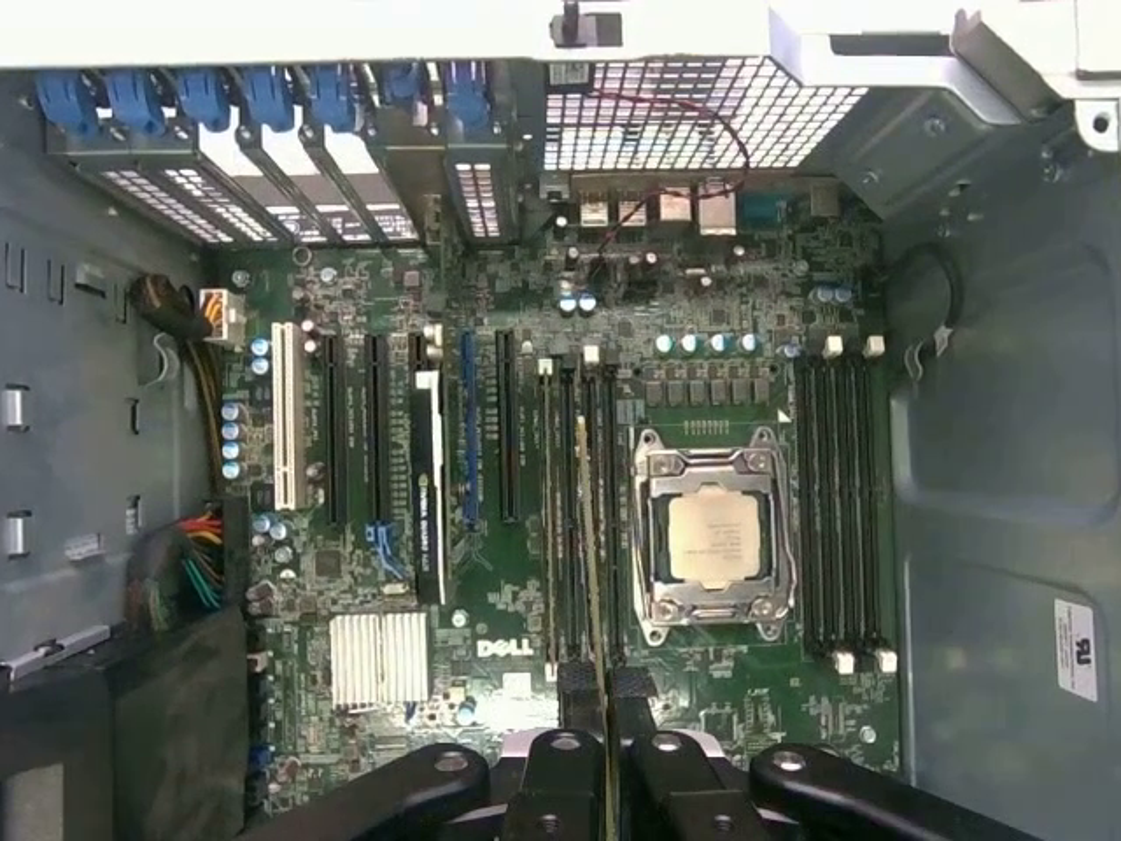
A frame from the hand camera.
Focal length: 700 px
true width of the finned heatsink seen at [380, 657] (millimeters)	44
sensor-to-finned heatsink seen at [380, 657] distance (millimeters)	318
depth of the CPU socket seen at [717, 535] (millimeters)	327
